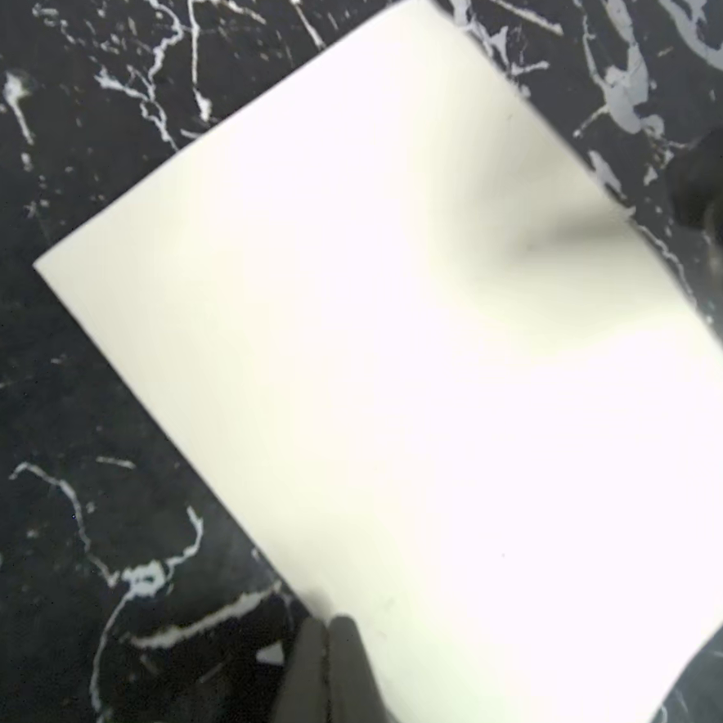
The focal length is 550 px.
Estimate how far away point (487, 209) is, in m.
0.126
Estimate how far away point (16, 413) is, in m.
0.094
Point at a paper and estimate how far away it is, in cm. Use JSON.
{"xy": [372, 296], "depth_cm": 11.4}
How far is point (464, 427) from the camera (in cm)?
11.3
